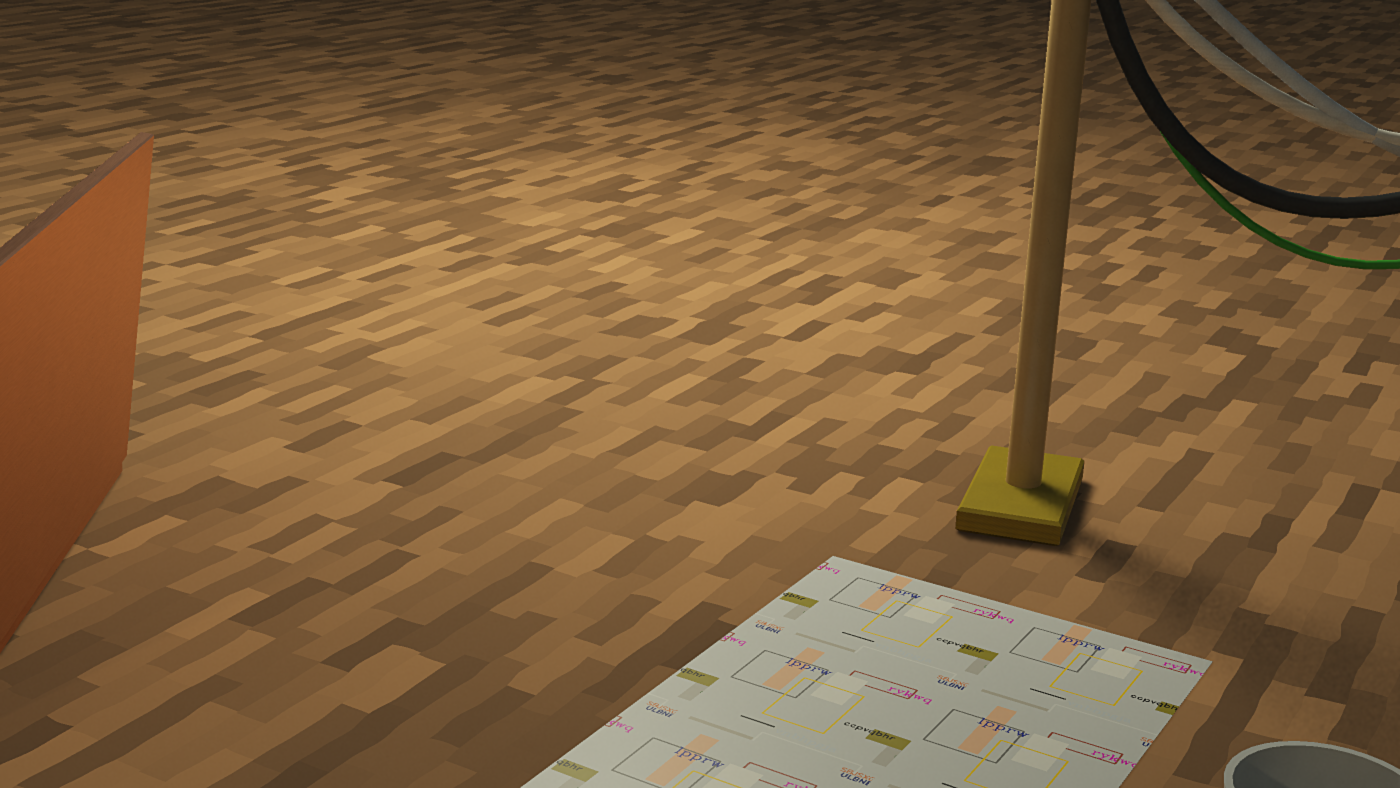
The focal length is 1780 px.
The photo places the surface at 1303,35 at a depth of 117.5 inches.
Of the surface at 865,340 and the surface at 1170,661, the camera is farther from the surface at 865,340.
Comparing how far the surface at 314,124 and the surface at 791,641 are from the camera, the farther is the surface at 314,124.
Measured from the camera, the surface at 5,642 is 33.4 inches away.
